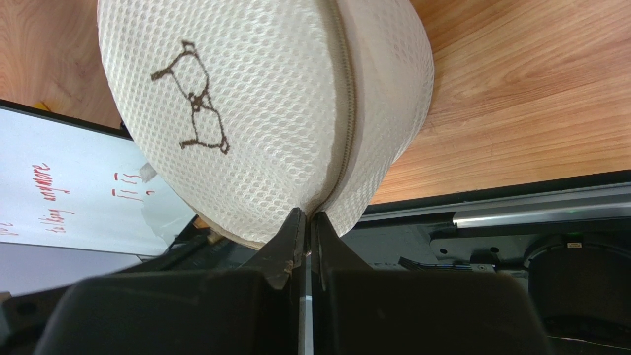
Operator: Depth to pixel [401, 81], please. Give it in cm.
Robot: 14.2 centimetres.
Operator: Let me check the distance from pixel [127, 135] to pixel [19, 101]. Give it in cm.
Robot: 49.2 centimetres.
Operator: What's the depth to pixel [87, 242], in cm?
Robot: 52.0 centimetres.
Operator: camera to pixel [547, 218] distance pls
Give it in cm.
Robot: 21.7 centimetres.
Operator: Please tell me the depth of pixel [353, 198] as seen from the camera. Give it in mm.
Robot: 151 millimetres.
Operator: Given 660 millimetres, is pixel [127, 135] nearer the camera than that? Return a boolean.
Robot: True
